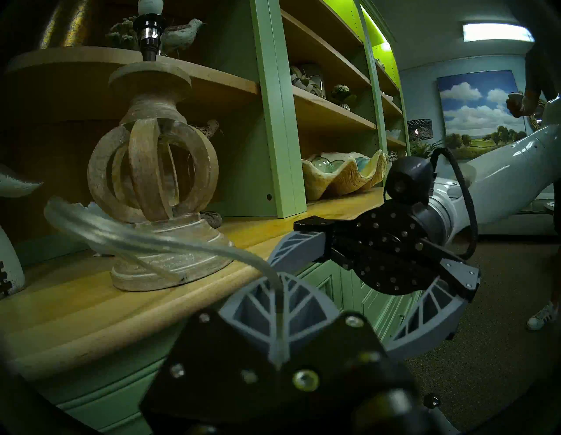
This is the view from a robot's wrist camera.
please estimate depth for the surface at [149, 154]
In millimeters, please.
175 millimeters
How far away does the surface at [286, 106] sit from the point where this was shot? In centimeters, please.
51.1 centimeters
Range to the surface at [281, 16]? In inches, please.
19.4 inches
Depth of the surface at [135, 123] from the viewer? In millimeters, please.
183 millimeters
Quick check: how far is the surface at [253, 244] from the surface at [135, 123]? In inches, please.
8.0 inches
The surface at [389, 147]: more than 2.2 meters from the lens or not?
No
